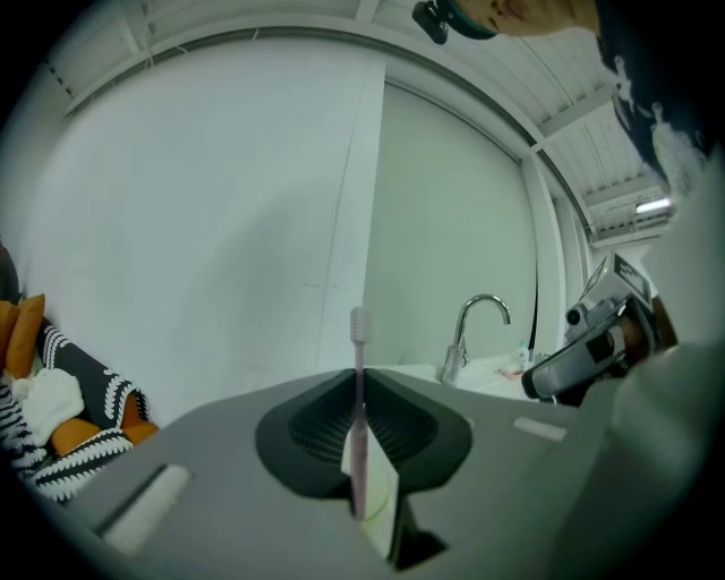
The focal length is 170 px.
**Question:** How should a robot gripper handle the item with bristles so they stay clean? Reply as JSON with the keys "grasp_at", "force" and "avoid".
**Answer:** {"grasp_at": "handle", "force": "gentle", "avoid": "touching the bristles"}

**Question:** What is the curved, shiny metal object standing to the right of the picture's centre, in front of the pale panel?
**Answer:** It is a tap.

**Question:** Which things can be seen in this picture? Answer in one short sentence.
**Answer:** There is a toothbrush in a gripper, a metal tap, a pale wall, black-and-white patterned fabric, orange cushion-like items and part of a person.

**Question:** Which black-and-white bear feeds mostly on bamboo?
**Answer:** The giant panda

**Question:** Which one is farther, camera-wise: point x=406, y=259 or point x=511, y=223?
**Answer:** point x=511, y=223

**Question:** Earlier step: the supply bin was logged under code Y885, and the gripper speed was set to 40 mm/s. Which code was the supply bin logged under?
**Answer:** Y885

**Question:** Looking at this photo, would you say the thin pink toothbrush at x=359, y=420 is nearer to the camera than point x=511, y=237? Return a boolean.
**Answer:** true

